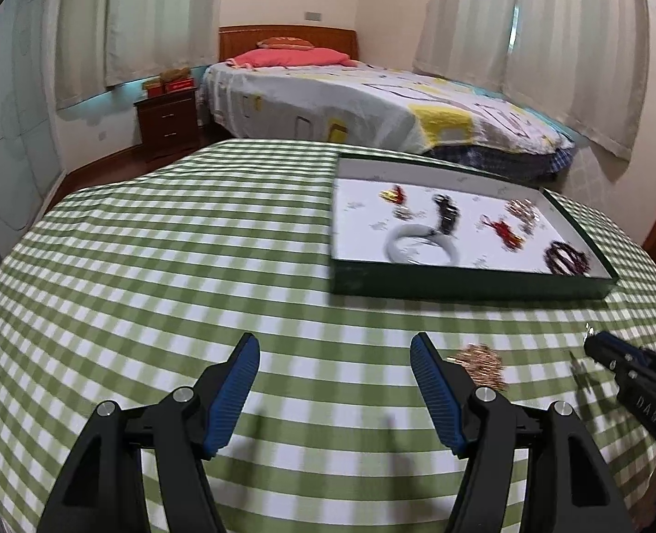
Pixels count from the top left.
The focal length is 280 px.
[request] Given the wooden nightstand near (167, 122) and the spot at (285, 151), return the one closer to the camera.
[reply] spot at (285, 151)
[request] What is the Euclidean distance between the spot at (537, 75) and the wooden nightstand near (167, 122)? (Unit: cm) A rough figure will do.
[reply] 242
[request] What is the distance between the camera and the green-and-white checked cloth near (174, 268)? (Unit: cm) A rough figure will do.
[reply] 22
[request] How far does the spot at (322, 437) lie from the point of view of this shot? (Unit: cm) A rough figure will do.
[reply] 13
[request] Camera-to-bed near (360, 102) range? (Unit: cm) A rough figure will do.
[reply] 59
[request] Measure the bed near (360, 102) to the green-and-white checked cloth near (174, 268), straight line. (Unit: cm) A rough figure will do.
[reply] 57
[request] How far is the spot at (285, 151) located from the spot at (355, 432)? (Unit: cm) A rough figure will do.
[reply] 46
